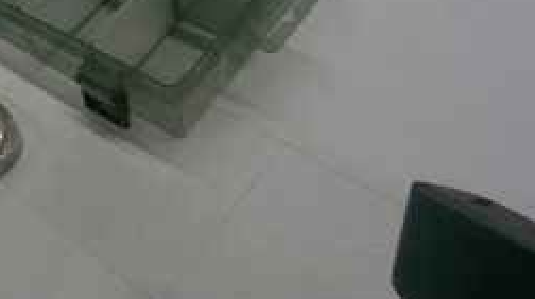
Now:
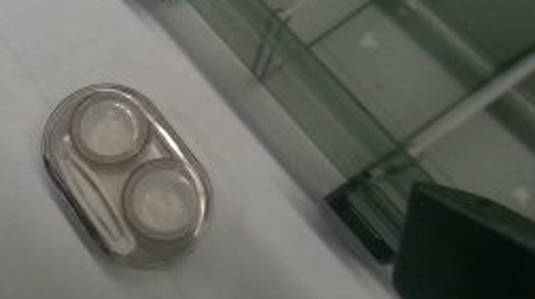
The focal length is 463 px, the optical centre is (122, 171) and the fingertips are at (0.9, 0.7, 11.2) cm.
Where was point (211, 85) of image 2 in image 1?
[15, 74]
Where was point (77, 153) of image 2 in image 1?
out of view
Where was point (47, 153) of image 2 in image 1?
out of view
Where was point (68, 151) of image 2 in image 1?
out of view
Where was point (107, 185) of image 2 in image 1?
out of view
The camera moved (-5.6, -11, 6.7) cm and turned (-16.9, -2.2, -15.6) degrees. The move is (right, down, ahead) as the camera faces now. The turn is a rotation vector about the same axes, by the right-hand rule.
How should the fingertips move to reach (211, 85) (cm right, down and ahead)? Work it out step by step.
Same point in image 1: (15, 74)
Lens distortion: small
Without the rotation = (15, 74) rotated by (16.9, 2.2, 15.6) degrees = (75, -107)
Parallax in y = -107 - 85 = -192 px
Pixels from centre = -107 - 171 = -278 px
Depth = (focal length × move down - pixels from centre × move ahead) / parallax = (463 × (-11) - (-278) × 6.7) / (-192) = (-5093 - (-1862.6)) / (-192) = -3230.4 / (-192) = 16.8 cm
Right of the camera = (x - centre x) × depth / focal length = (211 - 122) × 16.8 / 463 = 3.2 cm
Down from the camera = (y - centre y) × depth / focal length = (85 - 171) × 16.8 / 463 = -3.1 cm
From the fingertips = (right, down, depth) - fingertips = (3.2, -3.1, 16.8) - (0.9, 0.7, 11.2) = (2.3, -3.8, 5.6) cm
Is that point where the fingertips would close? no
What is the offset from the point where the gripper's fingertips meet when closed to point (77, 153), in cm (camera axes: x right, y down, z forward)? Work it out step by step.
Same point in image 1: out of view, so can't triangulate
Depth by eye ≈ 14.8 cm
Right of the camera = (x - centre x) × depth / focal length = (77 - 122) × 14.8 / 463 = -1.4 cm
Down from the camera = (y - centre y) × depth / focal length = (153 - 171) × 14.8 / 463 = -0.6 cm
From the fingertips = (right, down, depth) - fingertips = (-1.4, -0.6, 14.8) - (0.9, 0.7, 11.2) = (-2.3, -1.3, 3.6) cm
Is that point where the fingertips would close? no
